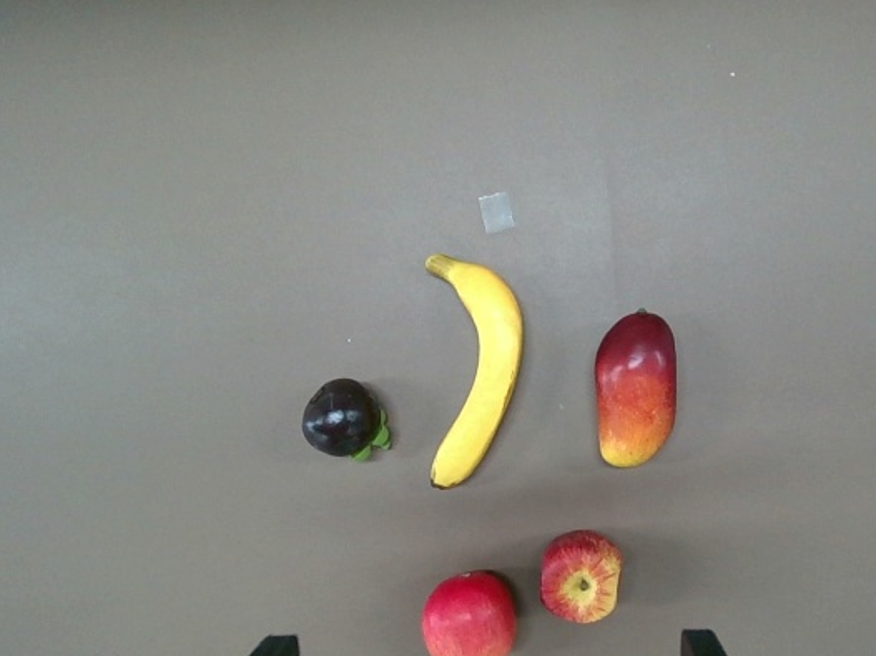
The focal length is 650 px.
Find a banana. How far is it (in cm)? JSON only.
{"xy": [487, 298], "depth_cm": 50.7}
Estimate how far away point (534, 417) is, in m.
0.542
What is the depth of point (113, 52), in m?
0.524
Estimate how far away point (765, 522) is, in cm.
54.0
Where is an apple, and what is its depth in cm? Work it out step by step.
Pixel: (584, 562)
Edge pixels: (573, 620), (587, 529)
Size in the image = sqrt((587 - 573)^2 + (620 - 529)^2) = 92 px
Physical size ≈ 7.0 cm
Depth = focal length * physical size / size in the image = 650 * 7.0 / 92 = 49.5 cm
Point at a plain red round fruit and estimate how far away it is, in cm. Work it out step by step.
Pixel: (469, 613)
Edge pixels: (425, 609), (515, 634)
Size in the image = sqrt((515 - 425)^2 + (634 - 609)^2) = 93 px
Physical size ≈ 7.5 cm
Depth = focal length * physical size / size in the image = 650 * 7.5 / 93 = 52.4 cm
